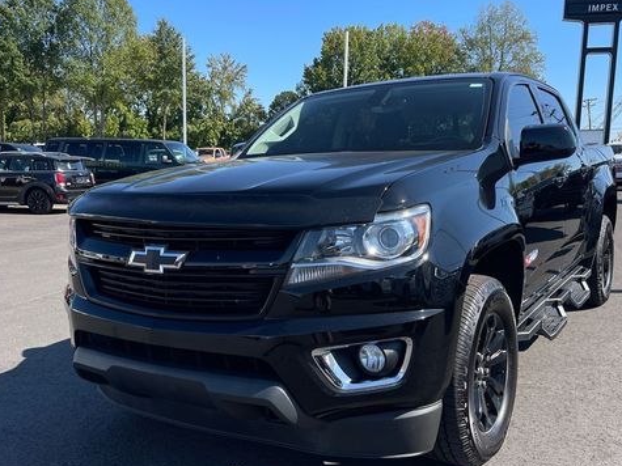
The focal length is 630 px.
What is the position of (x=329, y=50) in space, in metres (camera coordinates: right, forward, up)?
(2.00, 69.08, 19.73)

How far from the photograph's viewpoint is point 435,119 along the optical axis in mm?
3674

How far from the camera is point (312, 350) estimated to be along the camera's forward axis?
2.29 meters

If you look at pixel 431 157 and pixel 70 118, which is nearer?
pixel 431 157

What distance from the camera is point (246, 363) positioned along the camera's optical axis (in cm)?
240

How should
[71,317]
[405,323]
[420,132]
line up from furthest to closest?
[420,132] > [71,317] > [405,323]

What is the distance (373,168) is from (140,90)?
5815cm

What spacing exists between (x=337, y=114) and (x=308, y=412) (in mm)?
2327

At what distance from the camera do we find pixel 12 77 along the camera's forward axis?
46216 mm

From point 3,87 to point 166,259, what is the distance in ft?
167

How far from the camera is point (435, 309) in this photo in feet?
7.76

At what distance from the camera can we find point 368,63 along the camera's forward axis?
64.8m

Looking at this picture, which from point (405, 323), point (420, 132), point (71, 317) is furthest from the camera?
point (420, 132)

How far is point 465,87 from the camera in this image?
3.87 m

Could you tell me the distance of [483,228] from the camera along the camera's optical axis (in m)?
2.78

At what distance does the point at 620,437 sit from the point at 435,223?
176cm

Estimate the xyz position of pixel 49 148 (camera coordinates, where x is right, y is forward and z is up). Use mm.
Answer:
(-8479, 20755, 2730)

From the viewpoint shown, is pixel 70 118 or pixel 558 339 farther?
pixel 70 118

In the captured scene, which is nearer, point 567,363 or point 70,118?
point 567,363

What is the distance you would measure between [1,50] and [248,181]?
49.6m

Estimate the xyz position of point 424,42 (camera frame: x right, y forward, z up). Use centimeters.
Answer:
(1248, 6976, 2082)

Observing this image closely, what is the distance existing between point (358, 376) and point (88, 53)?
52.3 meters

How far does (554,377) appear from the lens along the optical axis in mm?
4164
